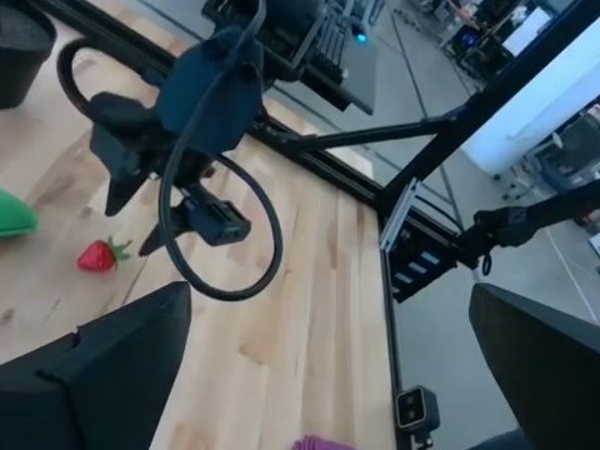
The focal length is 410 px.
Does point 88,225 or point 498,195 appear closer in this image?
point 88,225

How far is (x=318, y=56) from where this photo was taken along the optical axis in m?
1.018

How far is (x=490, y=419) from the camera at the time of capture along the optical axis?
74.77 inches

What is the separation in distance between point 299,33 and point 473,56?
17.528ft

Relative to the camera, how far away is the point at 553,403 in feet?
0.255

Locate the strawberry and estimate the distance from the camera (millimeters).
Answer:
(103,255), 406 millimeters

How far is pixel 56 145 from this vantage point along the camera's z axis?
489mm

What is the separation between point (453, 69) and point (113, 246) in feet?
19.506

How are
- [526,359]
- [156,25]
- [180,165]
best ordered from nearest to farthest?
1. [526,359]
2. [180,165]
3. [156,25]

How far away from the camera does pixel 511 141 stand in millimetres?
3602

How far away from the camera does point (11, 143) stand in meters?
0.455

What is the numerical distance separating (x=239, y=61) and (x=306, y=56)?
0.085 metres

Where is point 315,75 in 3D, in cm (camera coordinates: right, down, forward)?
(3.9, -37.7, 102.6)

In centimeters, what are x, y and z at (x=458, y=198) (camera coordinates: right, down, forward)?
(126.1, -21.4, 324.4)

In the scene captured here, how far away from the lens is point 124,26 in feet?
2.295

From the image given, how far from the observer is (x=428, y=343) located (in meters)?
2.006

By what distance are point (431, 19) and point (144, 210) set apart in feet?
18.210

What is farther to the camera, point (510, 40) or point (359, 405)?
point (510, 40)
